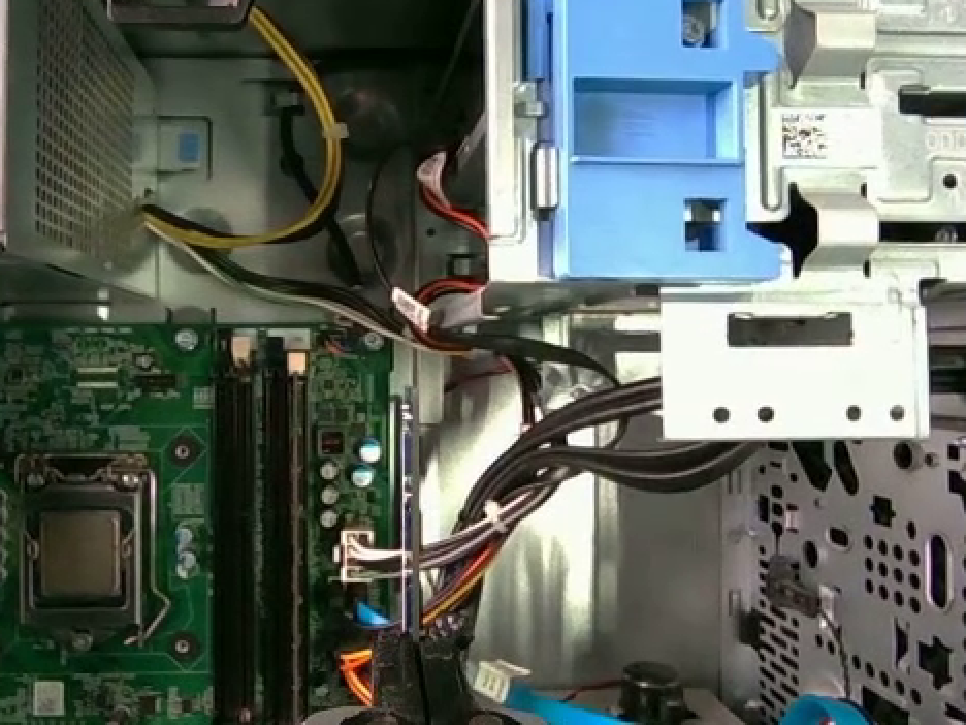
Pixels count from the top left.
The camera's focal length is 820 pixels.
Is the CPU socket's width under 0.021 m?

no

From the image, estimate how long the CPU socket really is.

I make the CPU socket about 0.066 m.

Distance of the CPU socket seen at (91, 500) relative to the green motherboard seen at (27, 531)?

Straight line: 0.027 m.

